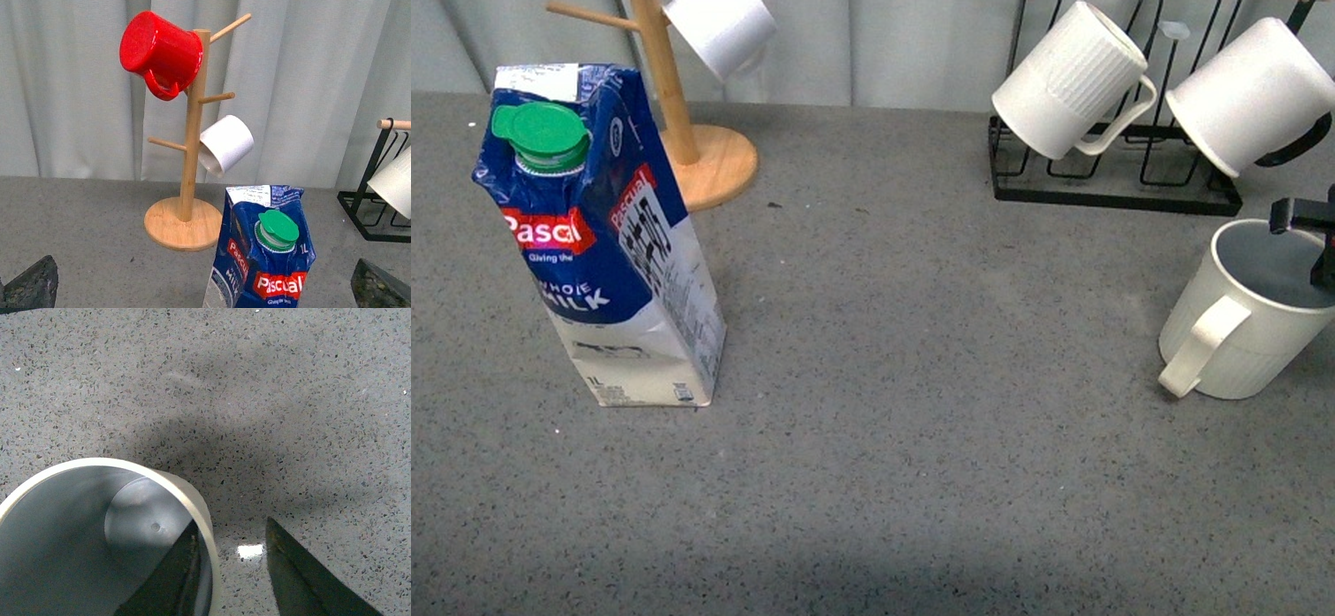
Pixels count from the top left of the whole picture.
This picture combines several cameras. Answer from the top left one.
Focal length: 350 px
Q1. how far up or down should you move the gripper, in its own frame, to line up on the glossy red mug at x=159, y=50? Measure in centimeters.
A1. Up by 2.2 centimeters

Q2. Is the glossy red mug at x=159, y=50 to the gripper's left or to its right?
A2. Left

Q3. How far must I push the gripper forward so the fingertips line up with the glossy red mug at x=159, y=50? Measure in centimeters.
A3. Roughly 32.2 centimeters

